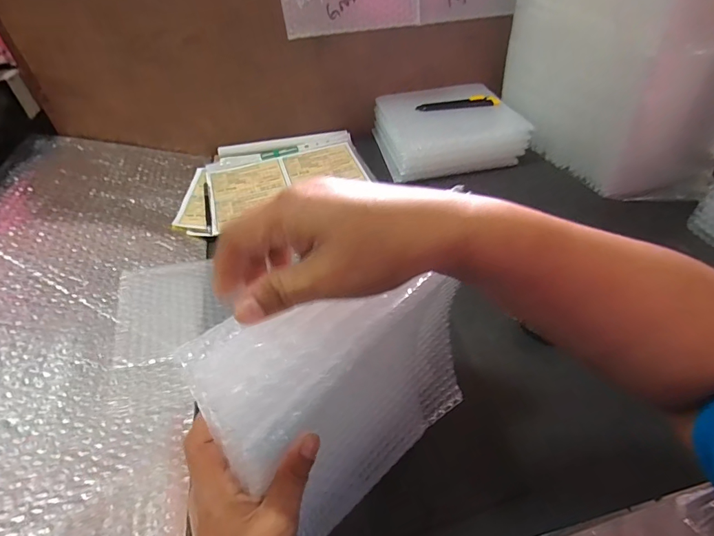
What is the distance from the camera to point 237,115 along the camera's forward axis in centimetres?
89.9

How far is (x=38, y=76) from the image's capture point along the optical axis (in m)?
0.757

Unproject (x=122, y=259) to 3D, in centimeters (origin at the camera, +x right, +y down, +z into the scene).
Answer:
(-34.2, -1.2, 61.6)

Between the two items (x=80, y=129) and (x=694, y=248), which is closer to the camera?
(x=694, y=248)

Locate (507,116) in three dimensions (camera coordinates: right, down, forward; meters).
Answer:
(0.303, -0.302, 0.800)

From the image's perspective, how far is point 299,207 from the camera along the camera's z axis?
0.186 metres

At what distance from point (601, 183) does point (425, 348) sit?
0.538 meters

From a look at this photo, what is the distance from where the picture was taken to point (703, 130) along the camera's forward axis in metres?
0.636

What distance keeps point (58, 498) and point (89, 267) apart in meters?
0.320

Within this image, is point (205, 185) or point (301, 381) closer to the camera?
point (301, 381)

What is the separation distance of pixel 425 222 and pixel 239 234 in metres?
0.088

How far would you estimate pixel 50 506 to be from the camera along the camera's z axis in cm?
36.6

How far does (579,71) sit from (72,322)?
819 mm

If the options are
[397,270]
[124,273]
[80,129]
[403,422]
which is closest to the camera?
[397,270]

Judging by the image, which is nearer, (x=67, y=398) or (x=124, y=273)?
(x=67, y=398)

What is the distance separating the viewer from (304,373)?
20.6 centimetres

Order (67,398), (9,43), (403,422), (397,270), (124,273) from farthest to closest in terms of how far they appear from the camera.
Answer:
(9,43), (124,273), (67,398), (403,422), (397,270)

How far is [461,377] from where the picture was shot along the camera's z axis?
1.519ft

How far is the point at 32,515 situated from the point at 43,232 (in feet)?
1.313

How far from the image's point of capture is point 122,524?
37.1 centimetres

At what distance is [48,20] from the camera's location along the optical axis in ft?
2.341

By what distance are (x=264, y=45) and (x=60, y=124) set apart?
41.9 centimetres

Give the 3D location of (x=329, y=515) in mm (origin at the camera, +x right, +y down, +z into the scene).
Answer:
(-22, 204, 338)
